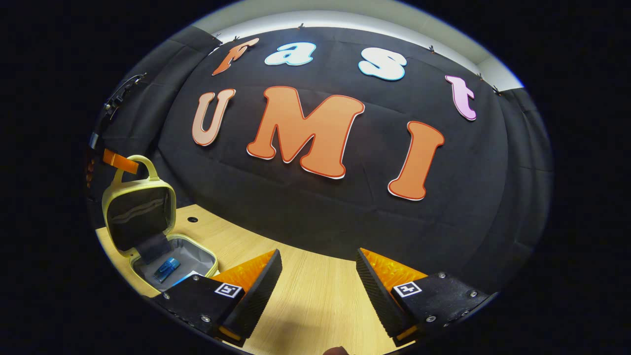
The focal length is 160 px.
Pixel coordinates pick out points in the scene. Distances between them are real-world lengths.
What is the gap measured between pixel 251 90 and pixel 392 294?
0.717 meters

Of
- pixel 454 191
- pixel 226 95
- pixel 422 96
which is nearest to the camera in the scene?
pixel 422 96

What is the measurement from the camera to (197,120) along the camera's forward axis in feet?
1.762

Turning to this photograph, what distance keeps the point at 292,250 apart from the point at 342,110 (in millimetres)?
619

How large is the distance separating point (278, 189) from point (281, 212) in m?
0.102

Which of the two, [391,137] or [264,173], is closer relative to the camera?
[391,137]

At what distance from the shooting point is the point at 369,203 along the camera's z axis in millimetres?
501

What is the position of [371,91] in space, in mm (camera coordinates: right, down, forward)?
(179, -343, 430)

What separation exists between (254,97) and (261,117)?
0.114 meters

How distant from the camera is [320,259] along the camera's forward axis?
57.3cm

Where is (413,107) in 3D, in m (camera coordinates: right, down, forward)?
(0.322, -0.284, 0.411)

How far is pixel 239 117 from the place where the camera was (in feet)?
1.664

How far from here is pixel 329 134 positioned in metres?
0.470

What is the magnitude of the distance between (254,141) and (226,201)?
32.2 centimetres

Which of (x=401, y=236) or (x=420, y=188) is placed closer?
(x=420, y=188)

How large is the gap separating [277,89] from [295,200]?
466 mm

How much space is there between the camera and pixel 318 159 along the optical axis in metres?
0.489

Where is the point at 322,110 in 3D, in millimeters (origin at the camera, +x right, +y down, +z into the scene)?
(13, -260, 462)

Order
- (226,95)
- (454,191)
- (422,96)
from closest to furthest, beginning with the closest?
(422,96) → (454,191) → (226,95)

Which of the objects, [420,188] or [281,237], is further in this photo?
[281,237]

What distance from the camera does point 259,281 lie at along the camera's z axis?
0.082 meters

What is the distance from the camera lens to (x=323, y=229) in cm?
55.6

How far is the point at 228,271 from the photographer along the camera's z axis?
0.293 ft
